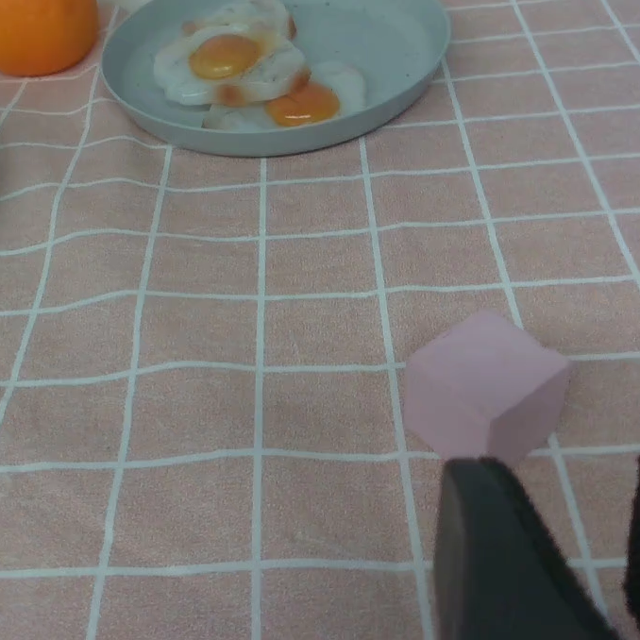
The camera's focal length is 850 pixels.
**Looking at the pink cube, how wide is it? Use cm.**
Maybe 5 cm.

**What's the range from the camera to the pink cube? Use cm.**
Depth: 26 cm.

